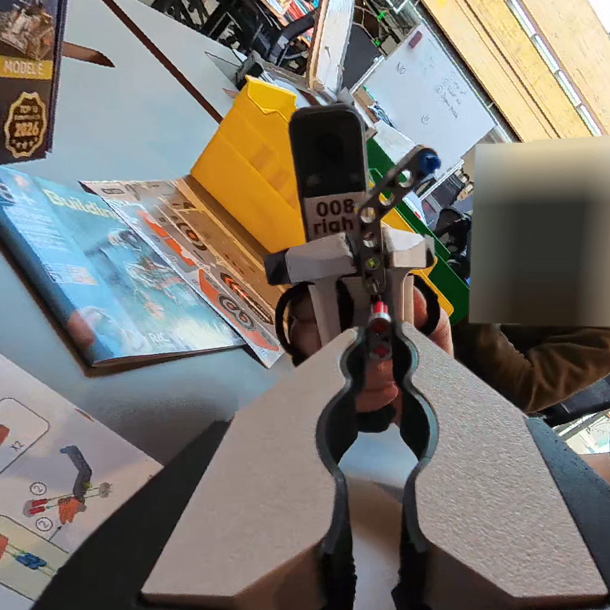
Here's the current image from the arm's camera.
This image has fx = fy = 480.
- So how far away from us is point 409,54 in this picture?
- 3589 mm
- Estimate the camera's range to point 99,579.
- 68 mm
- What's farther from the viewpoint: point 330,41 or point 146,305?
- Point 330,41
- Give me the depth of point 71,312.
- 245 mm
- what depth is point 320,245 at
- 195 mm
